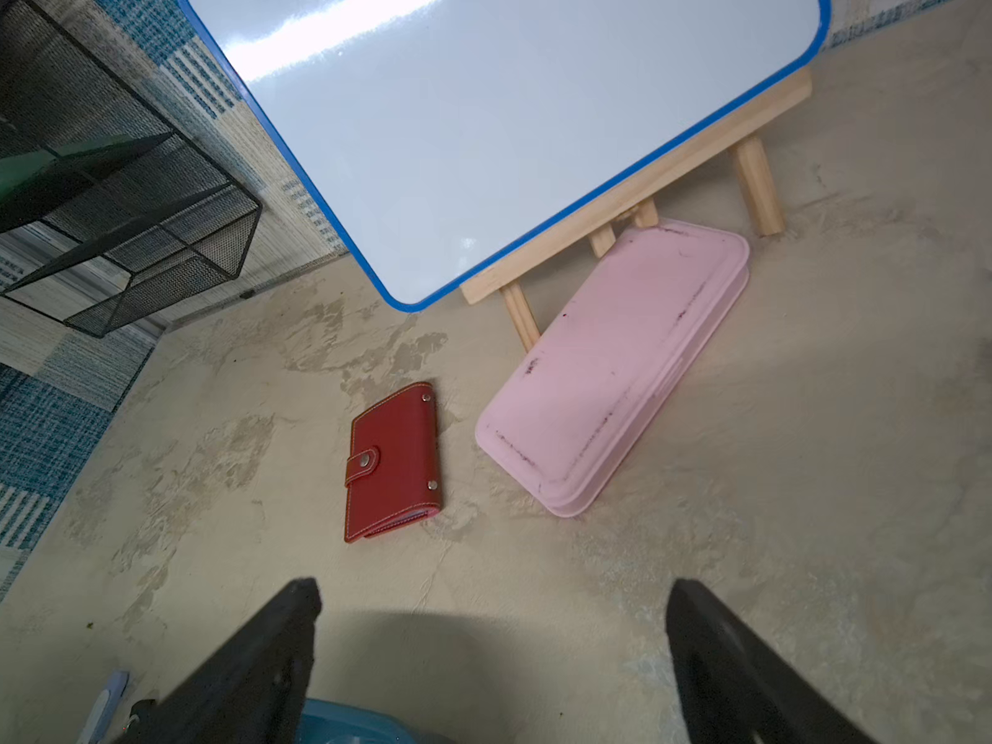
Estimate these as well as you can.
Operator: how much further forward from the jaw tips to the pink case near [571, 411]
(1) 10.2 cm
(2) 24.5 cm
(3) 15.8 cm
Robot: 3
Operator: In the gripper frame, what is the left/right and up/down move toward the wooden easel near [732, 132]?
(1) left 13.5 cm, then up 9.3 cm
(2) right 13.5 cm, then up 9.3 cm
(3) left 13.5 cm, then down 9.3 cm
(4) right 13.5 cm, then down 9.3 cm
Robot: 2
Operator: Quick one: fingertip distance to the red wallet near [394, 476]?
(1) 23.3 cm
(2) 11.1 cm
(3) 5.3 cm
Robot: 1
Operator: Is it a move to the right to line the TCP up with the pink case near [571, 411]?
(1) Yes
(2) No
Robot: 1
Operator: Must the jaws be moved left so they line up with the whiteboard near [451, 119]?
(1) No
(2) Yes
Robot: 2
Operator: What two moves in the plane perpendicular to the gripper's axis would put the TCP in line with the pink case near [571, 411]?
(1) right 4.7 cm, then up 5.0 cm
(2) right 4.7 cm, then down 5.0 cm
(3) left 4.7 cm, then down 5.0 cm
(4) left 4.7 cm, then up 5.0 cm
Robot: 2
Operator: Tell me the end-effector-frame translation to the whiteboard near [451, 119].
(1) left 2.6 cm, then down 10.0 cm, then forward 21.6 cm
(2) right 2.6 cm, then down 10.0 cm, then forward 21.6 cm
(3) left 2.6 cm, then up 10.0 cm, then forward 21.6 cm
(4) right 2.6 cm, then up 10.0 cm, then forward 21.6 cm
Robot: 3
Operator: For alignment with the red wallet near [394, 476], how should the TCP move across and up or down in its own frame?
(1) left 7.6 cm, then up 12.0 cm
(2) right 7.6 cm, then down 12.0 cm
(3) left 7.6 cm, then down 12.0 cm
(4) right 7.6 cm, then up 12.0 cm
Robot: 3
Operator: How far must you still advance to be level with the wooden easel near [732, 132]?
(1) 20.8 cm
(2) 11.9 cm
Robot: 1
